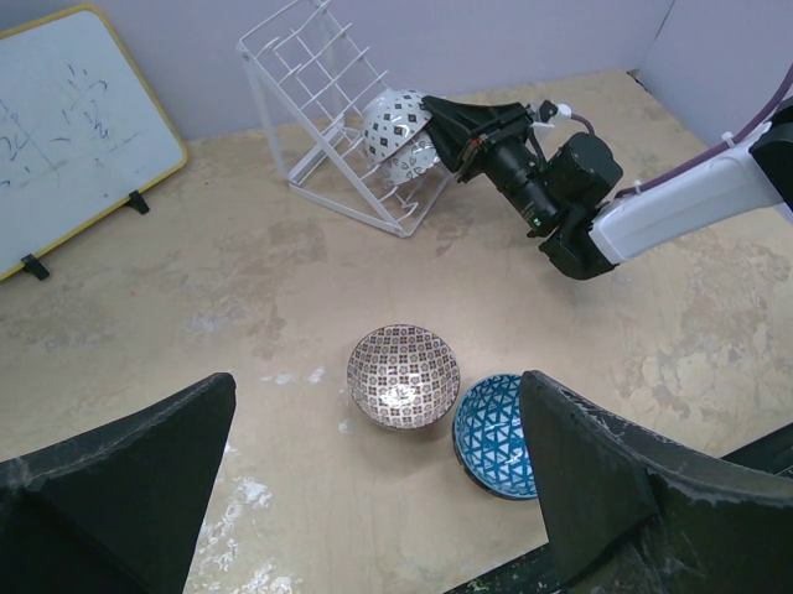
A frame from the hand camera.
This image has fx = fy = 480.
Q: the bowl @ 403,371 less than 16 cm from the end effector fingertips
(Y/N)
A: N
